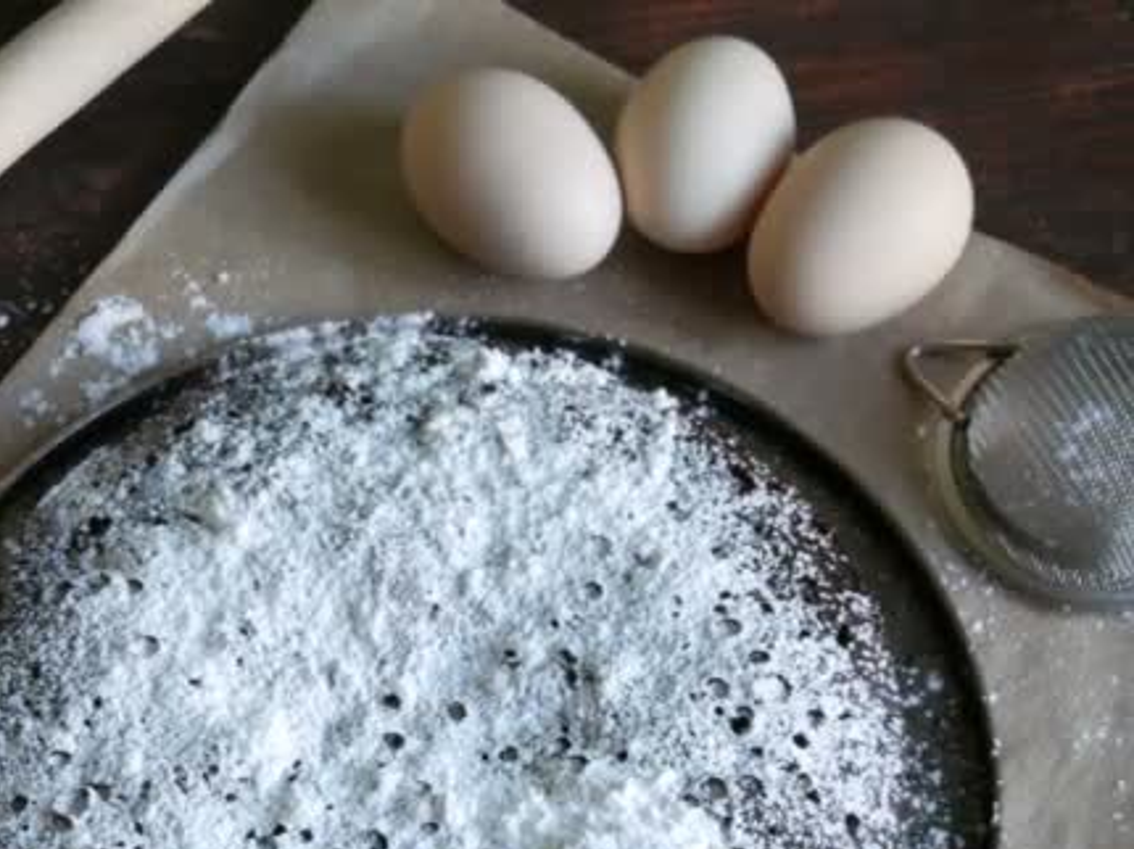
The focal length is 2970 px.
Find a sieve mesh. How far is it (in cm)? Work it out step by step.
Pixel: (1058, 460)
Edges: (1056, 330), (1061, 594)
Size in pixels = √((1061 - 1056)² + (594 - 330)²) = 264 px
Real size ≈ 6.0 cm
Distance = focal length × real size / size in pixels = 2970 × 6.0 / 264 = 67.5 cm
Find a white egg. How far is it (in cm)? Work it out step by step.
Pixel: (510, 175)
Edges: (420, 96), (605, 254)
Size in pixels = √((605 - 420)² + (254 - 96)²) = 243 px
Real size ≈ 5.6 cm
Distance = focal length × real size / size in pixels = 2970 × 5.6 / 243 = 68.4 cm
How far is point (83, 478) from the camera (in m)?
0.661
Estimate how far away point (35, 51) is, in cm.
70.0
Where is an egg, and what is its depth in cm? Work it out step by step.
Pixel: (861, 228)
Edges: (766, 312), (953, 148)
Size in pixels = √((953 - 766)² + (312 - 148)²) = 249 px
Real size ≈ 5.6 cm
Distance = focal length × real size / size in pixels = 2970 × 5.6 / 249 = 66.8 cm
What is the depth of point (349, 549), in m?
0.630
